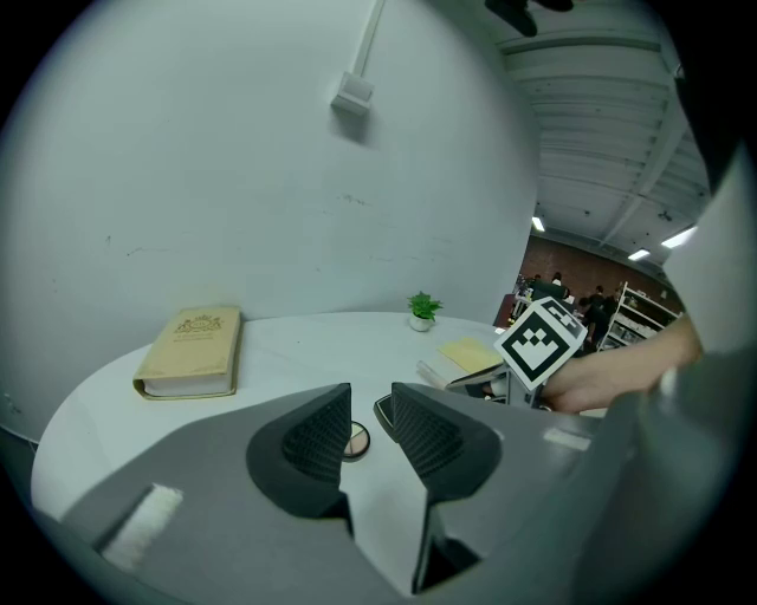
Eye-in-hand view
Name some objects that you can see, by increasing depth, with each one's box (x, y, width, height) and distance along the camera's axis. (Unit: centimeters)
- round makeup compact: [343, 421, 27, 40], 17.8 cm
- yellow notepad: [439, 338, 64, 35], 40.2 cm
- small green potted plant: [408, 291, 34, 41], 46.6 cm

